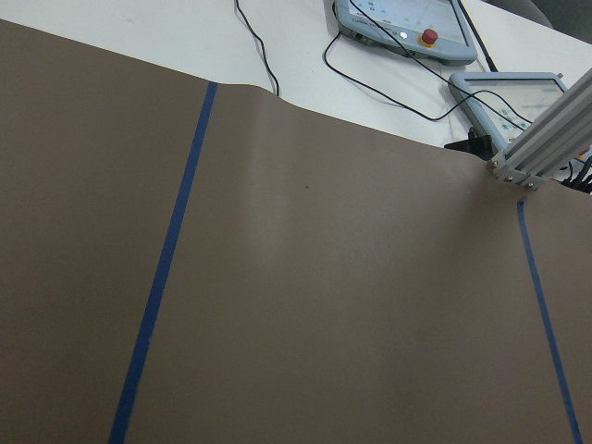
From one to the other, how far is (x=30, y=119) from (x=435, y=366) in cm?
43.4

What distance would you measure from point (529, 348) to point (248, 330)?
0.289 m

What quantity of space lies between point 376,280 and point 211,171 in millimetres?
195

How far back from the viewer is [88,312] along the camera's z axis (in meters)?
0.326

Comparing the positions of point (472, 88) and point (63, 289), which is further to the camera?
point (472, 88)

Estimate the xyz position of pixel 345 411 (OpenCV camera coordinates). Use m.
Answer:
(0.039, 0.150, 0.346)

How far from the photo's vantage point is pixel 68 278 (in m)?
0.334

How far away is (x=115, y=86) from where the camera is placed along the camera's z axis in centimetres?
44.5

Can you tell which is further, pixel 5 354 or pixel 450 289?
pixel 450 289

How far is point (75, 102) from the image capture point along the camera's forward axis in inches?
16.52

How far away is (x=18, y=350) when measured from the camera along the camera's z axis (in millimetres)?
299

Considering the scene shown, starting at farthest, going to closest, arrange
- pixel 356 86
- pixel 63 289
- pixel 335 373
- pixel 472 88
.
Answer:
pixel 472 88
pixel 356 86
pixel 335 373
pixel 63 289

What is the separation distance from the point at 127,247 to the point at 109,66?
21.8 centimetres

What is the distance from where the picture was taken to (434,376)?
0.386 meters

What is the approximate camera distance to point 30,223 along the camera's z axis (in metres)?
0.347

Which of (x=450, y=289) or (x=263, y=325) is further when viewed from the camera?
(x=450, y=289)

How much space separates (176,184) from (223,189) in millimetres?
45

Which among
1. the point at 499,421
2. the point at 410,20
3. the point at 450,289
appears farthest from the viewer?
the point at 410,20

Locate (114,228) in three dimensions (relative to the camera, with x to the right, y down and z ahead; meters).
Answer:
(-0.155, 0.004, 0.366)

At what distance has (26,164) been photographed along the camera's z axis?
371 mm

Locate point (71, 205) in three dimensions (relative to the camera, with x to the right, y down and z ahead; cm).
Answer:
(-19.1, -1.6, 36.5)

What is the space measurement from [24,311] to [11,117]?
18.9cm

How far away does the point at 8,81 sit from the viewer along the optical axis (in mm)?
408
